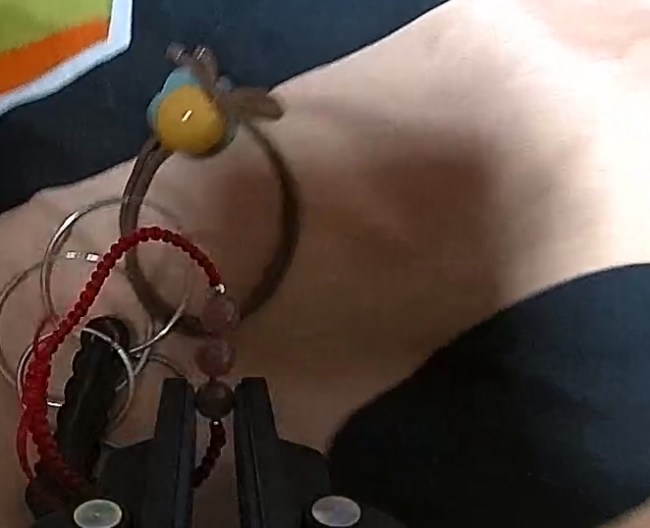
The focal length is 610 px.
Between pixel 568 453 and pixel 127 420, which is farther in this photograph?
pixel 127 420

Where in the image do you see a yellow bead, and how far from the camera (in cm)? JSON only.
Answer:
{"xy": [190, 119], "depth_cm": 15.2}

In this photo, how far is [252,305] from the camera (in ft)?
0.493

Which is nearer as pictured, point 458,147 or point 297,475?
point 297,475

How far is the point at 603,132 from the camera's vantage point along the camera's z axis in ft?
0.439

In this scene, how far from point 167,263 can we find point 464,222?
78 mm

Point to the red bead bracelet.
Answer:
(113,287)

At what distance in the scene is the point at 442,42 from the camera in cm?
15.2

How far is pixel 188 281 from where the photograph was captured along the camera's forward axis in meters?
0.155

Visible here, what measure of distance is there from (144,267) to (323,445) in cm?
6.9

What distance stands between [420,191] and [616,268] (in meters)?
0.051

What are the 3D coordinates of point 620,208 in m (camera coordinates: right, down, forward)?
(0.070, -0.012, 0.129)

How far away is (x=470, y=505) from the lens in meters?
0.116

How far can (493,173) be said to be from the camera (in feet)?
0.462

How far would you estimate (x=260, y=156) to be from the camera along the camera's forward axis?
15.8 cm

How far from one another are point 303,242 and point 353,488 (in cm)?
6.2

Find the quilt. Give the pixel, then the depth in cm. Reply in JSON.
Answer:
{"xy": [615, 150], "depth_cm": 13.2}

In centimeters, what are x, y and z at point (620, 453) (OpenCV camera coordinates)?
(6.6, 4.1, 11.7)

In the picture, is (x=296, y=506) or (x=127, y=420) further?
(x=127, y=420)

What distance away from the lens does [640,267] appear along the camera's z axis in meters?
0.125

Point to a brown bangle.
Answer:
(222, 217)
